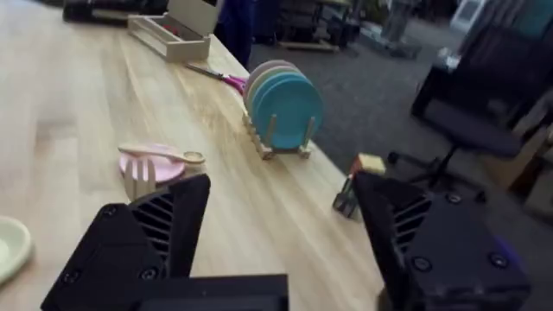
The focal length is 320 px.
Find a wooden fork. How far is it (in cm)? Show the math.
Pixel: (139, 187)
Edge pixels: (124, 180), (155, 180)
Size in pixels = 155 - 124 = 31 px
Real size ≈ 3.6 cm
Distance from the camera = focal length × real size / size in pixels = 320 × 3.6 / 31 = 37.2 cm
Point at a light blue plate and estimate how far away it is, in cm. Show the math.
Pixel: (290, 100)
Edge pixels: (261, 136), (312, 85)
Size in pixels = √((312 - 261)² + (136 - 85)²) = 72 px
Real size ≈ 11.1 cm
Distance from the camera = focal length × real size / size in pixels = 320 × 11.1 / 72 = 49.3 cm
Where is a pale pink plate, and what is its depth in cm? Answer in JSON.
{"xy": [169, 168], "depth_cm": 41.5}
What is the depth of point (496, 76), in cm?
217.5
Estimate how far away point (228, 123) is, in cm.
55.6
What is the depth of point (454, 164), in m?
2.508
